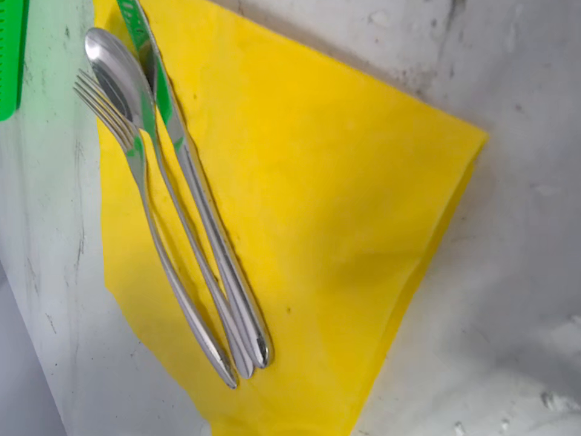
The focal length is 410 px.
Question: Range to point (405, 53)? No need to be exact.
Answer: approximately 11 cm

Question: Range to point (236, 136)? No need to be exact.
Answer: approximately 15 cm

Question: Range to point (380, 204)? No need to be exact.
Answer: approximately 12 cm

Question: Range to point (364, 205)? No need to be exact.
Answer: approximately 12 cm

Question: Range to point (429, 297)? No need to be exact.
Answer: approximately 12 cm

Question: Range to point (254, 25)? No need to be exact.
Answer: approximately 13 cm

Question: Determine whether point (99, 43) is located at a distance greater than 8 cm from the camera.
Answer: yes

